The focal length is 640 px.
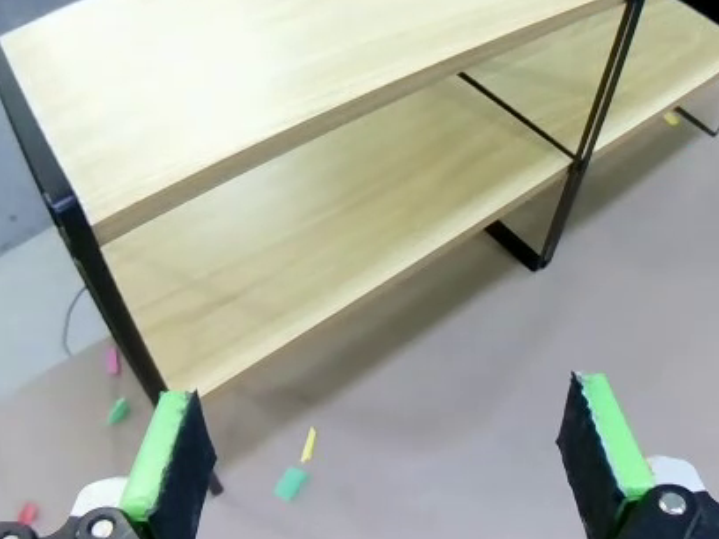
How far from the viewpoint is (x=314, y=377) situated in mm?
591

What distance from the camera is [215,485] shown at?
523mm

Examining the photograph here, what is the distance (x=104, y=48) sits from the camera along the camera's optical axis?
1.094 feet

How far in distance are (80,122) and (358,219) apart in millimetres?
248

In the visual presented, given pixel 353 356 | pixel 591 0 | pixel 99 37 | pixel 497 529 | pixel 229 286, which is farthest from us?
pixel 353 356

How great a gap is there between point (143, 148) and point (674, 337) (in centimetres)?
56.5

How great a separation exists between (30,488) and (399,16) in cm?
49.9

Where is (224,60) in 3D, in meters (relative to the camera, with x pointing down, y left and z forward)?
(-0.111, 0.073, 0.325)

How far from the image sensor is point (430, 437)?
55.8 centimetres

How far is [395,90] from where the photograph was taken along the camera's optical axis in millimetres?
324

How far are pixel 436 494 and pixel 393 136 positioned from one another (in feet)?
1.032

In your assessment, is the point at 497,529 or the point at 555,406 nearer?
the point at 497,529

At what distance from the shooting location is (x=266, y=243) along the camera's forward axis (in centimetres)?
48.1

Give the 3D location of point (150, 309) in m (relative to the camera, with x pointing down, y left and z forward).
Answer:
(0.029, 0.149, 0.440)

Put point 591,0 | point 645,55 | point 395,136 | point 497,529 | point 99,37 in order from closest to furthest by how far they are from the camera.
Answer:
1. point 99,37
2. point 591,0
3. point 497,529
4. point 395,136
5. point 645,55

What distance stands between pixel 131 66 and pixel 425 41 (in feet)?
0.536

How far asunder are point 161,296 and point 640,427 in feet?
1.465

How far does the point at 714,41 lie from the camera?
0.702 meters

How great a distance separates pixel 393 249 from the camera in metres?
0.481

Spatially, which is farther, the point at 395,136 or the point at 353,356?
the point at 353,356

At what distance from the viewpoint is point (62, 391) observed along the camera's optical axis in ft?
1.866

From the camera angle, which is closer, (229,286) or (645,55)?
(229,286)

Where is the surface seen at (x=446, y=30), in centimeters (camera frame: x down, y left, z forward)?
(-13.6, -4.9, 34.7)
